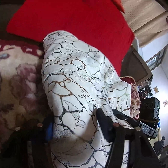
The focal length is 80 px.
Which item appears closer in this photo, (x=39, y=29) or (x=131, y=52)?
(x=39, y=29)

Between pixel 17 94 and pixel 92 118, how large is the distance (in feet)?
0.433

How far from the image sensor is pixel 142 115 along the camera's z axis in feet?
0.605

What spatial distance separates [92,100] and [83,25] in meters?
0.385

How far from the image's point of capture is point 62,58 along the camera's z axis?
143 mm

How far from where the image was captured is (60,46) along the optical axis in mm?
161

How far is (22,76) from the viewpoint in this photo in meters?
0.127

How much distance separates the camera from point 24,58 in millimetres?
149

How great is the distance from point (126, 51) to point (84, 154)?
0.820 m

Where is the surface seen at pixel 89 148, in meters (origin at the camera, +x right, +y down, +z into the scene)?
(0.008, 0.075, 0.071)

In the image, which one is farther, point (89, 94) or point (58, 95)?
point (89, 94)

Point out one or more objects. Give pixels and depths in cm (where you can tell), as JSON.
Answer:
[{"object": "red cushion", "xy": [72, 20], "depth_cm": 28.2}, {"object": "blanket", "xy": [0, 84]}, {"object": "cloth", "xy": [77, 80], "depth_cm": 11.7}]

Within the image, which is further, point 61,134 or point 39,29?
point 39,29

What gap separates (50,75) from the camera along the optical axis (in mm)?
112

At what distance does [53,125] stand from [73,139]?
0.029 metres

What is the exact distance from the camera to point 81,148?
0.228ft

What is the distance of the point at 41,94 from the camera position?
14.5cm

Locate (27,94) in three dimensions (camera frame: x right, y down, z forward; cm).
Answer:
(-10.5, 1.8, 12.0)
